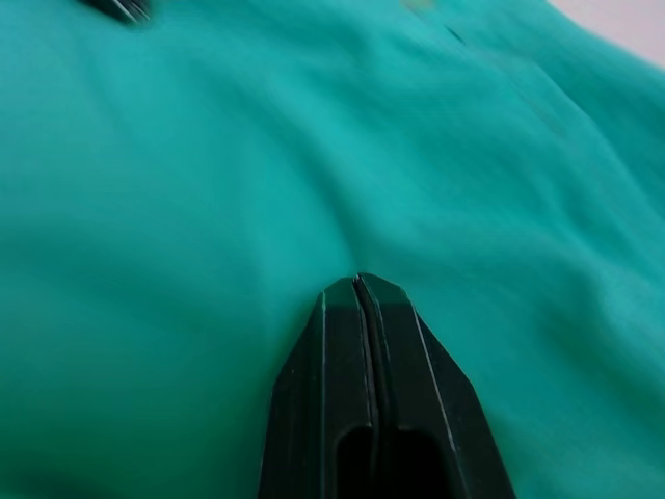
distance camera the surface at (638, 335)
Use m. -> 0.088 meters
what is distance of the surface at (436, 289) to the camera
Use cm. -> 9.5 centimeters
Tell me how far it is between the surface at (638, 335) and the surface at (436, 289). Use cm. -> 4.4 centimeters
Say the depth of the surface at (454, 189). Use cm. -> 11.1 centimeters
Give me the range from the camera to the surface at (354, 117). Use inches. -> 4.7 inches
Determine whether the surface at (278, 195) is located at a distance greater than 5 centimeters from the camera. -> Yes
